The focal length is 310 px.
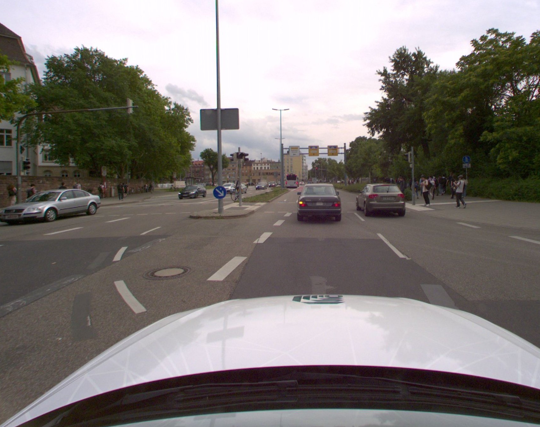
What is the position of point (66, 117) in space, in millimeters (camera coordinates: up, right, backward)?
(9119, -18868, -31363)

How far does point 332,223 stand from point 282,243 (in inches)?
153

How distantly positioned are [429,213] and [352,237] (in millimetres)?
7200

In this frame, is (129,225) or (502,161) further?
(502,161)

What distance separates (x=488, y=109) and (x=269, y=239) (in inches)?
1036

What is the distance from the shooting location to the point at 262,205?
18933mm

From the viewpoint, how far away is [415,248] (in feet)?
21.5

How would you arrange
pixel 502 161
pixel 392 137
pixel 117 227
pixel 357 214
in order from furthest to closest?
pixel 392 137 → pixel 502 161 → pixel 357 214 → pixel 117 227

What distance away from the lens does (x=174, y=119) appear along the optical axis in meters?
46.5

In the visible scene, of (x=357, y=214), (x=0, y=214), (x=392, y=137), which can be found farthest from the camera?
(x=392, y=137)

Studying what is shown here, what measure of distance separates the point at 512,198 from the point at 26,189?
100 ft

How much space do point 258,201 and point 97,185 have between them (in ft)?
70.1

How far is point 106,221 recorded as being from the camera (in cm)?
1352

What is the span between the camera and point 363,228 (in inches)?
379

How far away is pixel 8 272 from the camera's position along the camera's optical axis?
614 cm

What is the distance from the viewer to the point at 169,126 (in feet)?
155

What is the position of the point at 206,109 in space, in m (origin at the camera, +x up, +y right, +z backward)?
(4.69, -2.80, -14.17)

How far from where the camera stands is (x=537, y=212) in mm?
11519

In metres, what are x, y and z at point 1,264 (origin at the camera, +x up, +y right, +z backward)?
(-0.89, -5.01, -6.82)

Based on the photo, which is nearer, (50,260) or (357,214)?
(50,260)

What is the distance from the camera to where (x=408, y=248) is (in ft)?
21.8

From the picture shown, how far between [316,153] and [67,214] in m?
40.1
